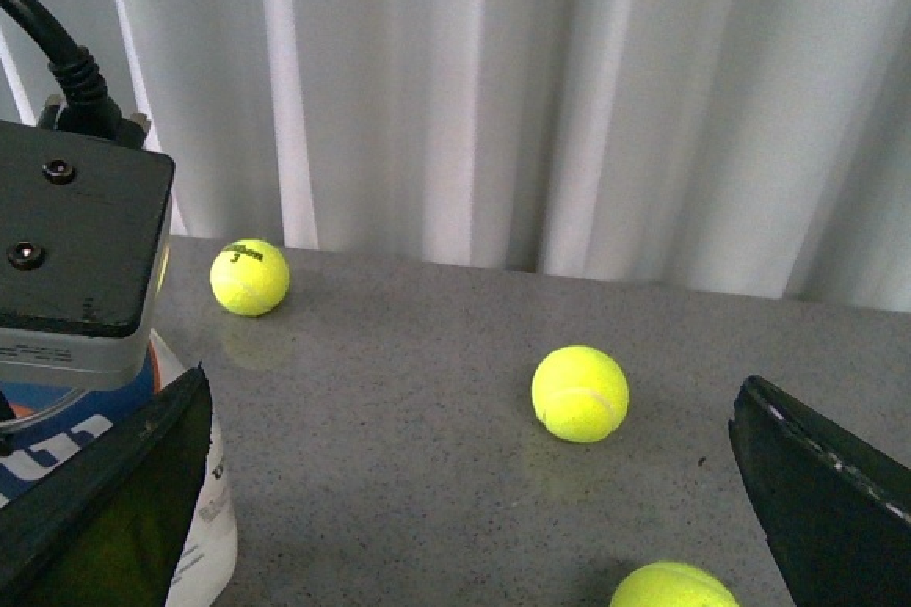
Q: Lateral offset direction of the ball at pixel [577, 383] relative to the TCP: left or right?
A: right
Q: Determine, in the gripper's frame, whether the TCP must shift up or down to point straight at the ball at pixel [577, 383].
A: down
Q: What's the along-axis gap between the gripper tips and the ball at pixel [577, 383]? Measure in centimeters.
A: about 24.8 centimeters
